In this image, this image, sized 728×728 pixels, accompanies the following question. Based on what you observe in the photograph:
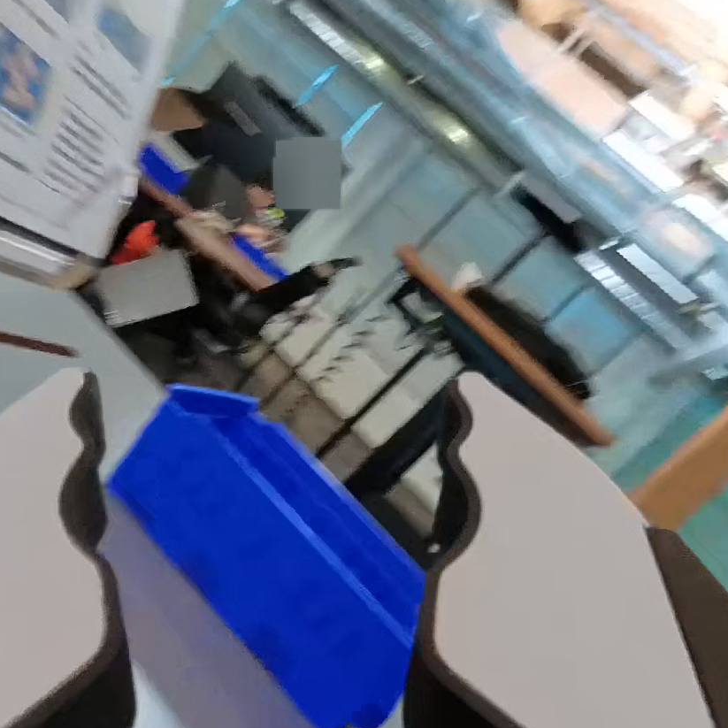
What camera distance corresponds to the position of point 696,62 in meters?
4.57

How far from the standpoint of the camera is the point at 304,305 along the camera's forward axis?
4777 mm

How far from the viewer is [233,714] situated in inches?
17.42

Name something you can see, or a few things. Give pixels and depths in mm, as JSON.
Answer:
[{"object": "blue bin", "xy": [260, 546], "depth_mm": 522}]

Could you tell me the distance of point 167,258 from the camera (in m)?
3.51
